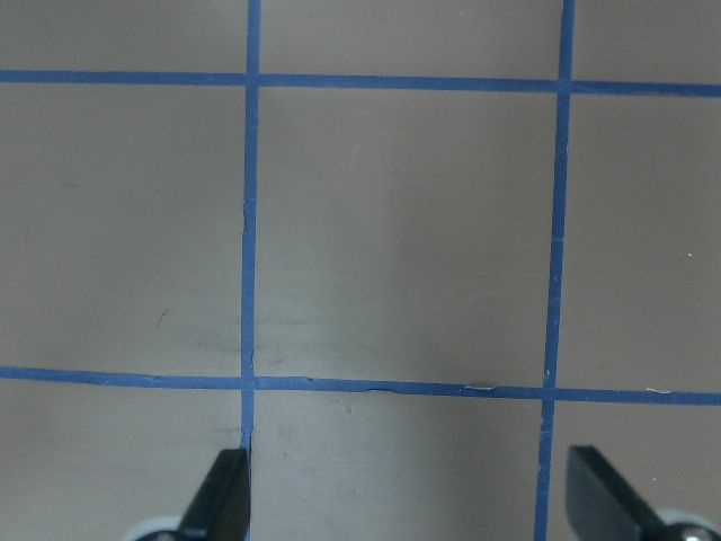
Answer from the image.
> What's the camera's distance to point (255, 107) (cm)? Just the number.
40.6
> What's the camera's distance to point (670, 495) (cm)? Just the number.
41.6
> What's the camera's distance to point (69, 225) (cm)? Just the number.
41.6
